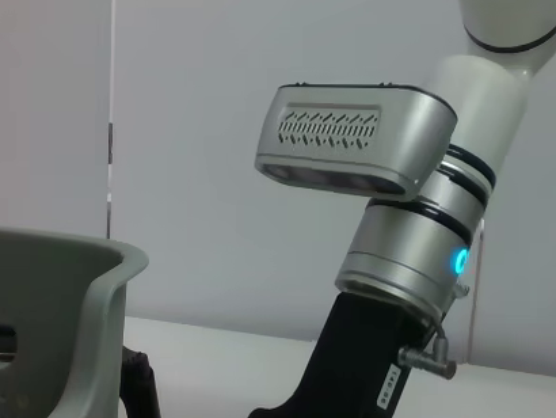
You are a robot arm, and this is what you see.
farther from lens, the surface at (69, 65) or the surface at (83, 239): the surface at (69, 65)
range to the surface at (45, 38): 84.8 cm
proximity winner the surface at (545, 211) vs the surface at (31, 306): the surface at (31, 306)
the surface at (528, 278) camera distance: 79.5 cm
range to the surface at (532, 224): 78.7 cm
